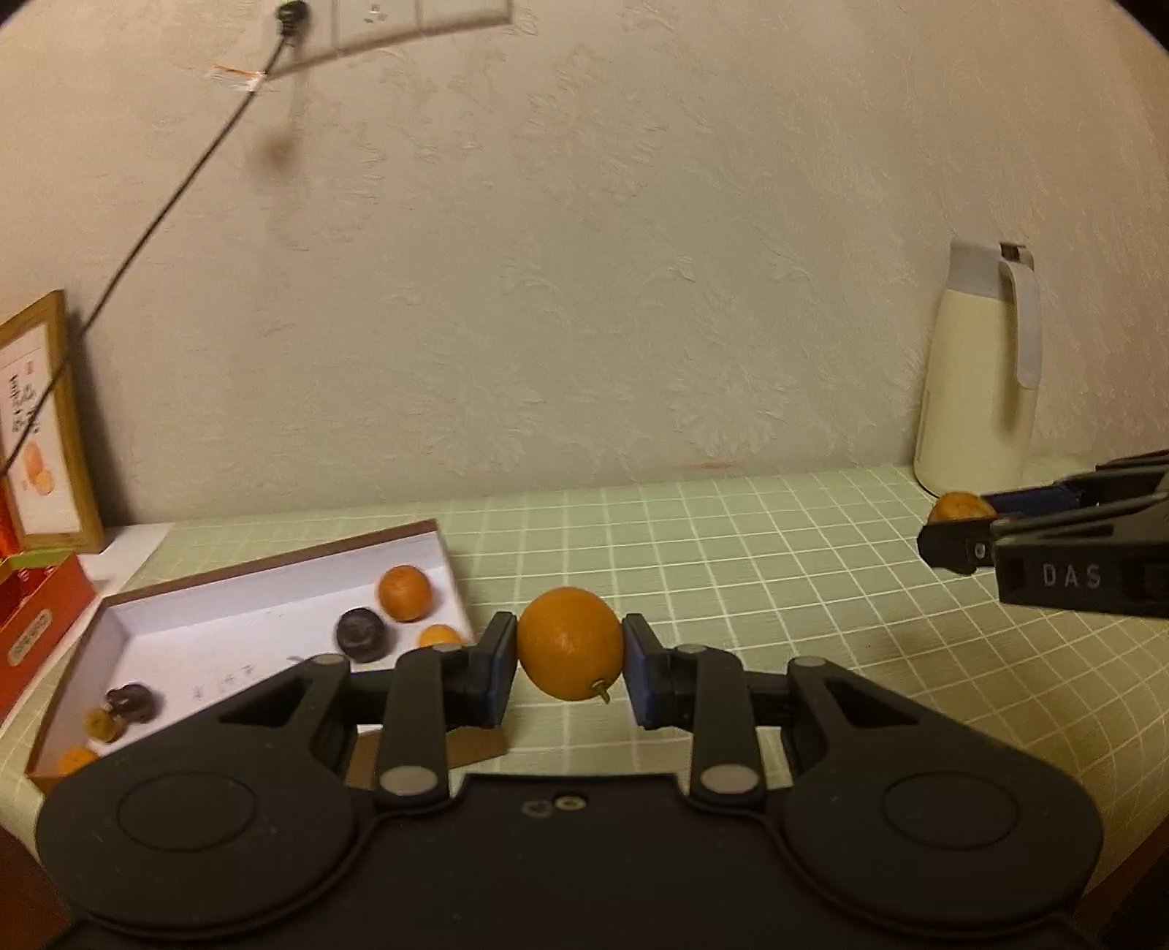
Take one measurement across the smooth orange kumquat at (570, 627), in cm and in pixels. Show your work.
Actual span ≈ 3.2 cm
Edges: (570, 586), (570, 701)
Span in pixels = 701 − 586 = 115 px
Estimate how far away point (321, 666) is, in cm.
9.1
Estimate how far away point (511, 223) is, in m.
0.467
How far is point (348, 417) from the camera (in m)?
0.546
